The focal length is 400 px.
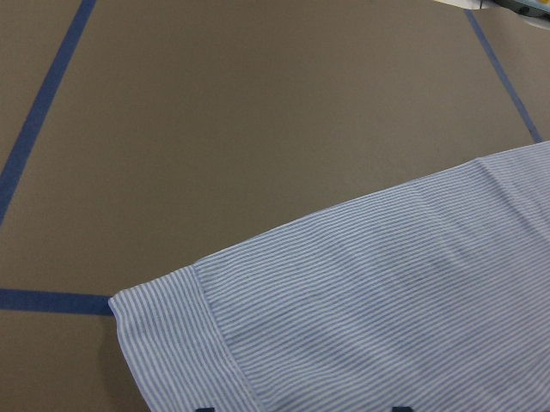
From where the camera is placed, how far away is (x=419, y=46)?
403mm

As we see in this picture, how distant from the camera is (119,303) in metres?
0.194

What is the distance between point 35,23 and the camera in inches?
11.37

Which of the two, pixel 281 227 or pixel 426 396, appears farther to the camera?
pixel 281 227

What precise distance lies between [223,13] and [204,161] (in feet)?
0.563

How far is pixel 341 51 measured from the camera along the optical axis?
1.195 feet

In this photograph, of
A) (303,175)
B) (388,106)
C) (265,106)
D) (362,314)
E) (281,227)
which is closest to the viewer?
(362,314)

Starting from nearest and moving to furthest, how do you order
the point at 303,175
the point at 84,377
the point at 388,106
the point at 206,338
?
the point at 84,377
the point at 206,338
the point at 303,175
the point at 388,106

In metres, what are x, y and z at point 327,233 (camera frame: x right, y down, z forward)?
(0.033, 0.015, 0.249)

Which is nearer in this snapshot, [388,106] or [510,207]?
[510,207]

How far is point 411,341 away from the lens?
0.222 meters

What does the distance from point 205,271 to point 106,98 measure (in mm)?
141

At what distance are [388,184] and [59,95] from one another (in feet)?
0.751

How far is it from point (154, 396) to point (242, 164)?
0.479ft

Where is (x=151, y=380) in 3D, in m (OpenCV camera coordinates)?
(-0.056, 0.078, 0.179)

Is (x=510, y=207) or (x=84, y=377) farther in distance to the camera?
(x=510, y=207)

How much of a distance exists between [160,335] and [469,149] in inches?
11.02

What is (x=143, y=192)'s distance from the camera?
234mm

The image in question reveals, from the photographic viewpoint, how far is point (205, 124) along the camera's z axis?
0.275 meters

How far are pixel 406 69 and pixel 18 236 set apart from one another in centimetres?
33.9

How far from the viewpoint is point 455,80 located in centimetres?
38.5

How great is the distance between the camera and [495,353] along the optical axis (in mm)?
231

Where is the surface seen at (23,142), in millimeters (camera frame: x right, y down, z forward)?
(-147, -38, 233)
